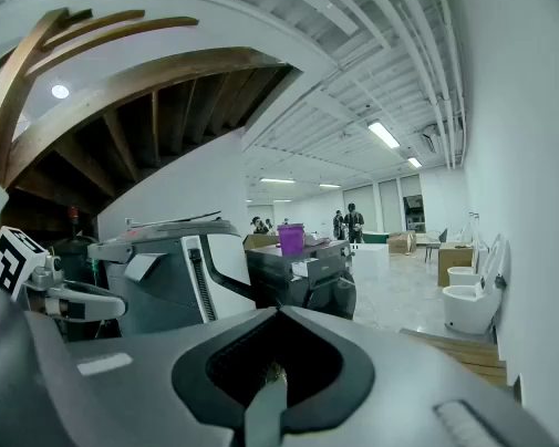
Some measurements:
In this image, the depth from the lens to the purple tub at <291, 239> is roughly ninety-five centimetres.
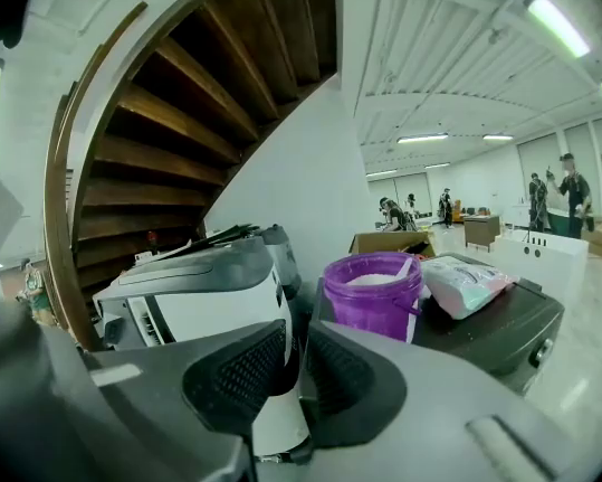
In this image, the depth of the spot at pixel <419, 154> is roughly three hundred forty-four centimetres.
